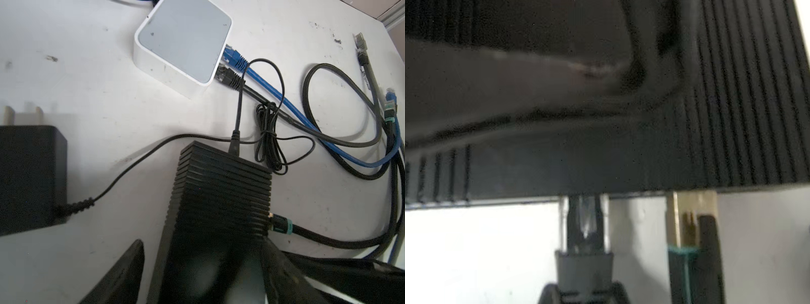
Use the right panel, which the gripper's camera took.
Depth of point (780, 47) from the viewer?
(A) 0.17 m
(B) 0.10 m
(B)

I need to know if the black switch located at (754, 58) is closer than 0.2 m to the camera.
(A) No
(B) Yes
(B)

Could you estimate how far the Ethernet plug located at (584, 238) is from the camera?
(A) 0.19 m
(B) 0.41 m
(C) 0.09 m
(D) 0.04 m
(C)

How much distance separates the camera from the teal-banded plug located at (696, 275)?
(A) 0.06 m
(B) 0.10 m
(B)

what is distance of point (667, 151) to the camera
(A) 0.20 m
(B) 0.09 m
(B)

